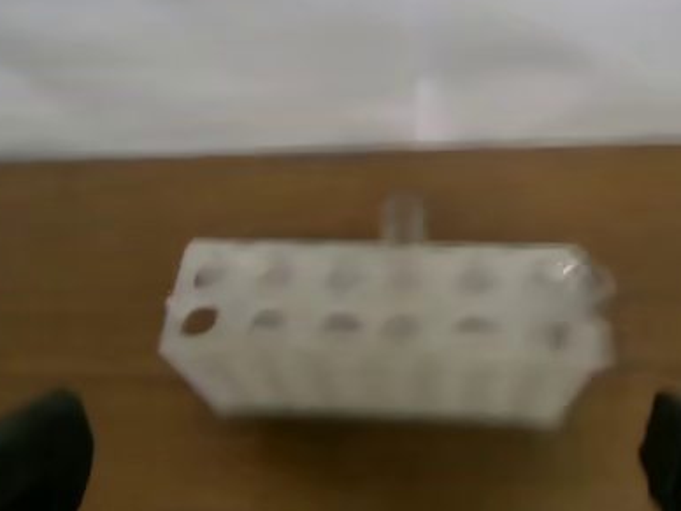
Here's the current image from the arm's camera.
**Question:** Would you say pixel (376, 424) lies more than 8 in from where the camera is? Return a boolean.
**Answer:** True

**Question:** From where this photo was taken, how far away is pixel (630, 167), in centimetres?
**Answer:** That's 37.5 cm.

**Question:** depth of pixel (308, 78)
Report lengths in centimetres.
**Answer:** Pixel (308, 78) sits about 35.9 cm away.

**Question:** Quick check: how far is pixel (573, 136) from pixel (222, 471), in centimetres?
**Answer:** Close to 30.7 cm.

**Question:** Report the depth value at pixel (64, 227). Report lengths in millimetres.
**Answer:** It's roughly 398 mm from the lens.

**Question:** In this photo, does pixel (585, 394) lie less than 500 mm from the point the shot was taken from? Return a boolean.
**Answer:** True

